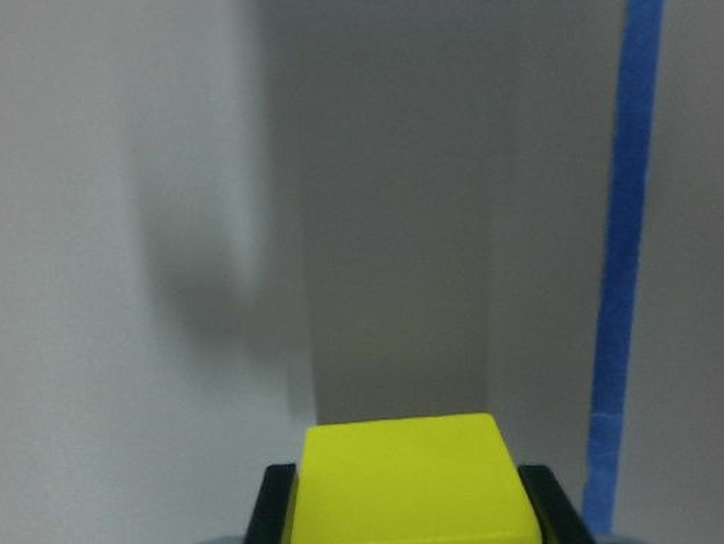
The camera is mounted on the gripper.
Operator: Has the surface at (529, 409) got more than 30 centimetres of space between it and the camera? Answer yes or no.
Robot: no
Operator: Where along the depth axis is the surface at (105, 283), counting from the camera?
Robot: 18.4 centimetres
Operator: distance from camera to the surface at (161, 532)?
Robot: 20.3 centimetres
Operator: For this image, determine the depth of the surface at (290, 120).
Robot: 17.2 centimetres
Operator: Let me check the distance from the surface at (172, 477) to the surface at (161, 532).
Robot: 2.0 centimetres
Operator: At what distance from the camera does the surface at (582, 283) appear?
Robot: 18.3 centimetres
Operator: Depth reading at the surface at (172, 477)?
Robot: 19.9 centimetres
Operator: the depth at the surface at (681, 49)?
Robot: 16.7 centimetres
